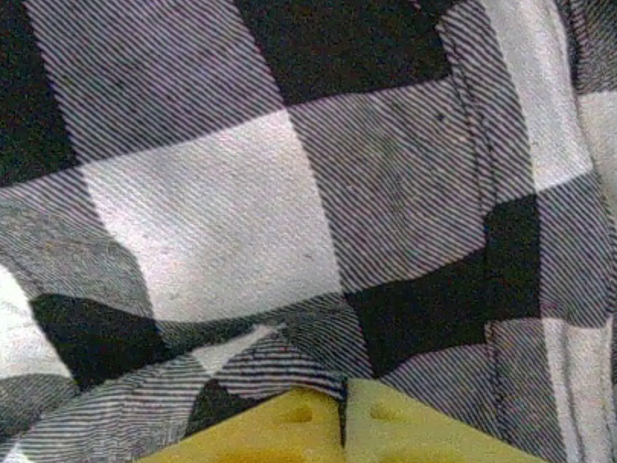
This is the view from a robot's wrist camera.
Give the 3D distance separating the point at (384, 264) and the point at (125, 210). Around 0.050 m.
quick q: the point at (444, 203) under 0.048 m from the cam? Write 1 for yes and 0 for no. 0
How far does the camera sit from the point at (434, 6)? Around 0.104 m.
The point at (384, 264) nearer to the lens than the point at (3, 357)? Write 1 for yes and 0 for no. 1
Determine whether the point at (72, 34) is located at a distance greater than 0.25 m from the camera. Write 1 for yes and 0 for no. 0
